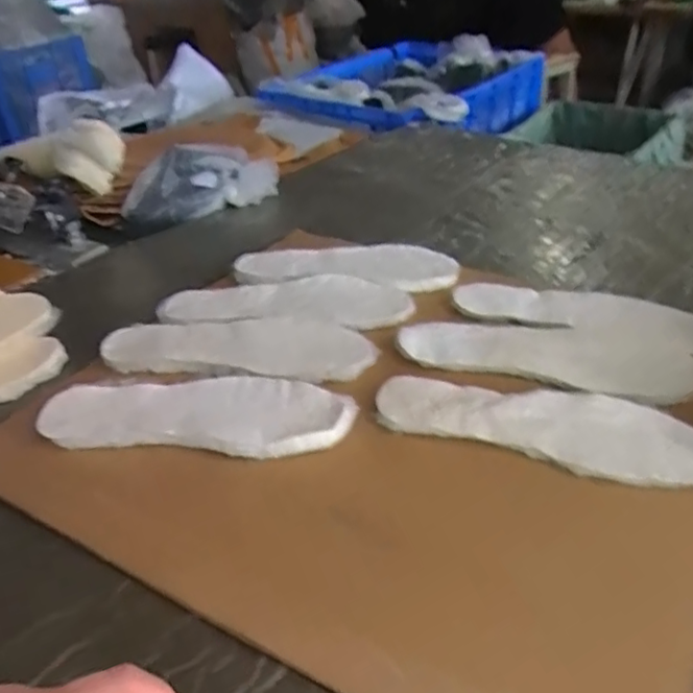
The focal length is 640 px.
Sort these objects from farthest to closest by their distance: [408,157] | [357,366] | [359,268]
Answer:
[408,157], [359,268], [357,366]

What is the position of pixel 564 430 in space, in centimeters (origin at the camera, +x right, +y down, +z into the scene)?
(18.6, 7.2, 54.8)

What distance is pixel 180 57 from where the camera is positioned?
151.5 centimetres

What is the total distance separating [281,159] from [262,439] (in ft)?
2.47

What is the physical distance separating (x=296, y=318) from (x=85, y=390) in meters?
0.23

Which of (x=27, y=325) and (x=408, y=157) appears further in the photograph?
(x=408, y=157)

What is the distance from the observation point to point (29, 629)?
436mm

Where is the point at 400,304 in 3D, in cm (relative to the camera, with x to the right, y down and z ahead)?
(6.1, -4.8, 72.6)

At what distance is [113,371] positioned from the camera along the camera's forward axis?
2.157 ft

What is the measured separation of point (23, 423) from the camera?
0.60 m

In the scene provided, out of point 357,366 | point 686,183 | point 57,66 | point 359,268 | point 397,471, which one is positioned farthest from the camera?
point 57,66

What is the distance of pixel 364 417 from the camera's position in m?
0.57

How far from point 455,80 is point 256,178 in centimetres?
86.6

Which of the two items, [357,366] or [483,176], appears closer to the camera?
[357,366]

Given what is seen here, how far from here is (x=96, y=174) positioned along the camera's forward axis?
92.5 cm

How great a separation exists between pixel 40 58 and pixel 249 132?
1.74m

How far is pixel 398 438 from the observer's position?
1.839ft

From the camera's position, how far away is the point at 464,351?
0.65 m

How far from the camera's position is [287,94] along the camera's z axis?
1.45m

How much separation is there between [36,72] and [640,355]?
2.59 m

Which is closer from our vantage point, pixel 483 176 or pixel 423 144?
pixel 483 176

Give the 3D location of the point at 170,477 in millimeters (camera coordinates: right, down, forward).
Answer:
(-149, 111, 544)

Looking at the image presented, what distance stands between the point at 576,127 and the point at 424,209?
2.764 feet
